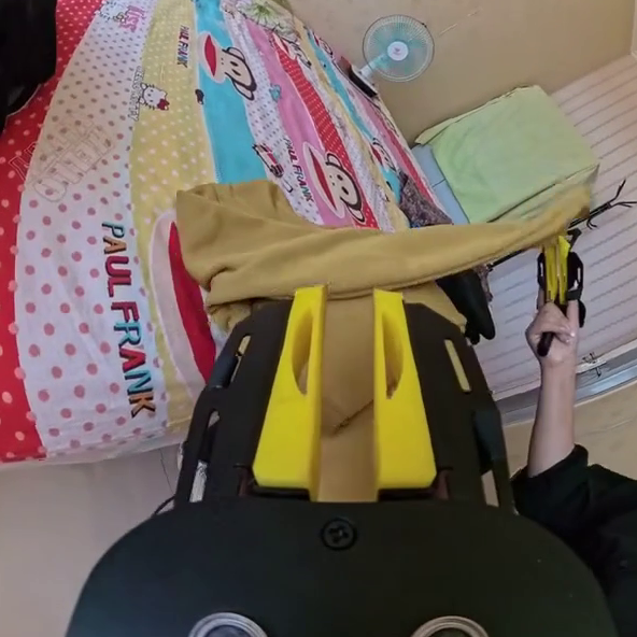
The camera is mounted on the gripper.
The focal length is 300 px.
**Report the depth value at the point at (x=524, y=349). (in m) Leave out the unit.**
2.012

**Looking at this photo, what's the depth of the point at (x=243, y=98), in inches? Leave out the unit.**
18.1

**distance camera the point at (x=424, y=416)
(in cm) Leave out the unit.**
7.3

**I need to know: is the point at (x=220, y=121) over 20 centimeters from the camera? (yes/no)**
yes

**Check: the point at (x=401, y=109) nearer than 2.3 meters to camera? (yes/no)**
yes

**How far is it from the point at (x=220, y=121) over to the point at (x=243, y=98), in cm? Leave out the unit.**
13.9

